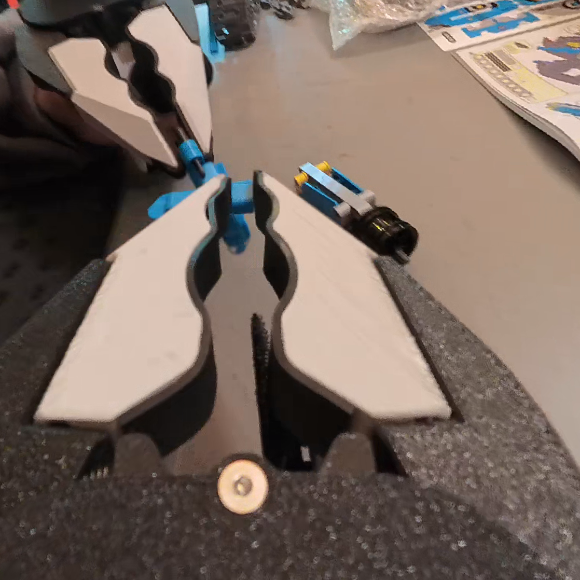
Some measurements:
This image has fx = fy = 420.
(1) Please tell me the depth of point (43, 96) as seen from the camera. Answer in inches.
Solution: About 9.4 in.
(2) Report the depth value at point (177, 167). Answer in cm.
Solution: Somewhere near 15.8 cm.
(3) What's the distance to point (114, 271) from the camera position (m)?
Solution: Around 0.088 m.
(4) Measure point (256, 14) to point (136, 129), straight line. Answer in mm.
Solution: About 380 mm apart.
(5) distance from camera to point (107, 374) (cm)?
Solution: Point (107, 374) sits about 7.0 cm away.
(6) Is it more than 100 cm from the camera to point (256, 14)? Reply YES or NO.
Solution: NO
